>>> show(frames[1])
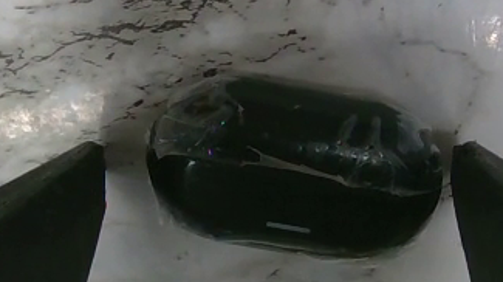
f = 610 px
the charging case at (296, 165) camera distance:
13.1 cm
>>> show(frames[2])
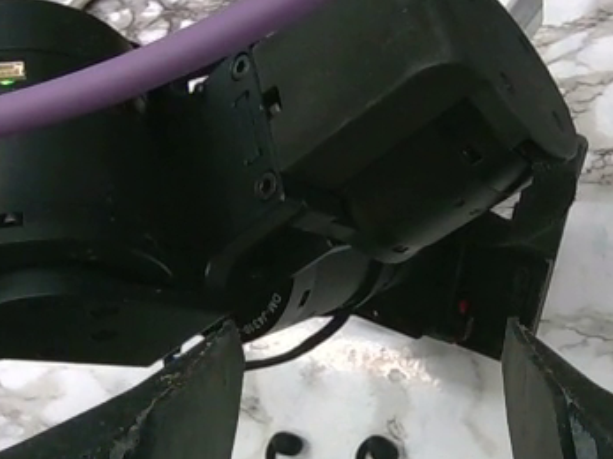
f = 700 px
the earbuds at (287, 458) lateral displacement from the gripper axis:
5.6 cm left
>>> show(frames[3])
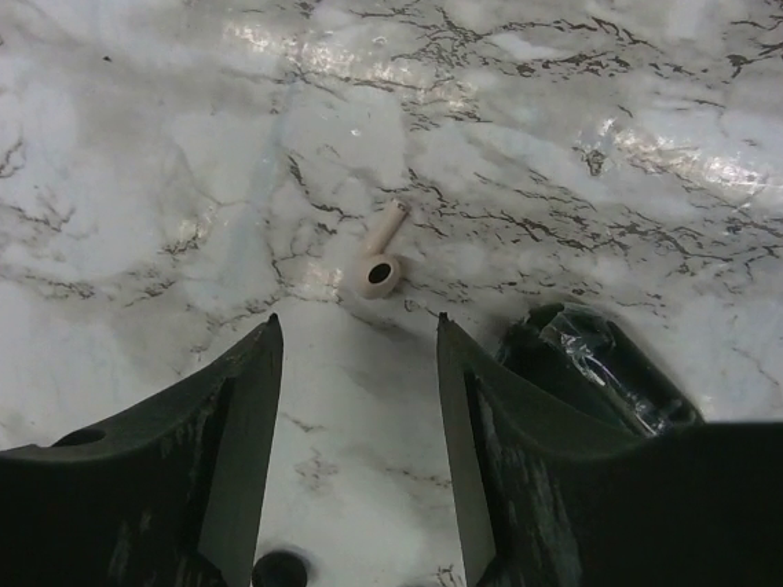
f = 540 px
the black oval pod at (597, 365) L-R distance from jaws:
6.3 cm right
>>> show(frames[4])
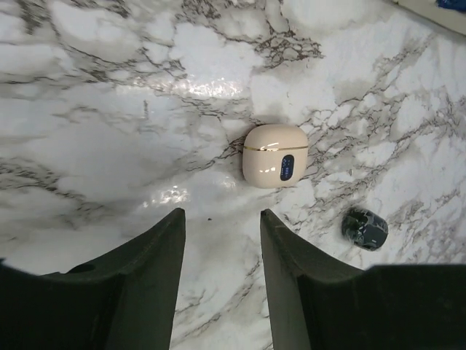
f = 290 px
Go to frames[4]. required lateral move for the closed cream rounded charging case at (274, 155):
right
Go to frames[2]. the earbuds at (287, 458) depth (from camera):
39.2 cm
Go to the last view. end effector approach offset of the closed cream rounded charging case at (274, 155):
5.2 cm
